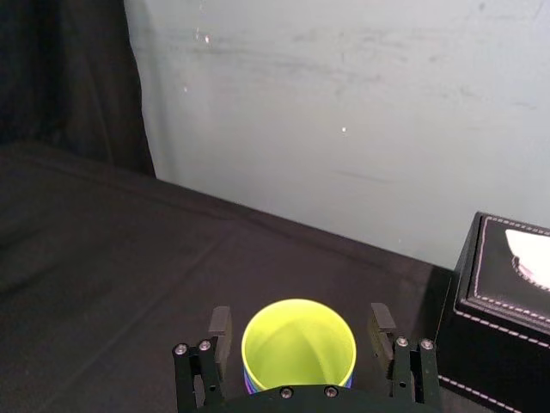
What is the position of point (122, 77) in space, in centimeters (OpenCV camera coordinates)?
(-33.7, -29.2, 72.6)

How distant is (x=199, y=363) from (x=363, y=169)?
1.861 feet

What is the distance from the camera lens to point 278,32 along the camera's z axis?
615 mm

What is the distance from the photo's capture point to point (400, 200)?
2.125 feet

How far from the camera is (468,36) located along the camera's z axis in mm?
475

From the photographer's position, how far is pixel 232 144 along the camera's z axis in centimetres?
79.9

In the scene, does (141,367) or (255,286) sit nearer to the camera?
(141,367)

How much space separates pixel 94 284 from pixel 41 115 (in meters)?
0.549

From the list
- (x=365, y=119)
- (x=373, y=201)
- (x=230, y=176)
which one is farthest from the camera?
(x=230, y=176)

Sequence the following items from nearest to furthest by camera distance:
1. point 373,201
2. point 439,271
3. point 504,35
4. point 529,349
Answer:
point 529,349 < point 439,271 < point 504,35 < point 373,201

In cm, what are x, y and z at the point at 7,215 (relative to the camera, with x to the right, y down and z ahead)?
(-39.0, 0.5, 48.2)

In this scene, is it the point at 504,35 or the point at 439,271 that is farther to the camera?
the point at 504,35

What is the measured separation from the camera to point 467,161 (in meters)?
0.553

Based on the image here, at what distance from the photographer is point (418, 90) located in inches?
21.27

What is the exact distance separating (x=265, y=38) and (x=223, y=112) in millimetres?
198

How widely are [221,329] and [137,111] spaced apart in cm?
71.7

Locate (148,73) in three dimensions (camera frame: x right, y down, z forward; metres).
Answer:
(-0.320, -0.341, 0.828)

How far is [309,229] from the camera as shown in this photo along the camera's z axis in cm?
44.7

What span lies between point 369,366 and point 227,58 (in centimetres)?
63.6

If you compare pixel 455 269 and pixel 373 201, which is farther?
pixel 373 201

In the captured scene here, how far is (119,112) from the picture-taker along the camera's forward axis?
2.529 ft

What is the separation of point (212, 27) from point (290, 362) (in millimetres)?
666

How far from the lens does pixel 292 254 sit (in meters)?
0.408
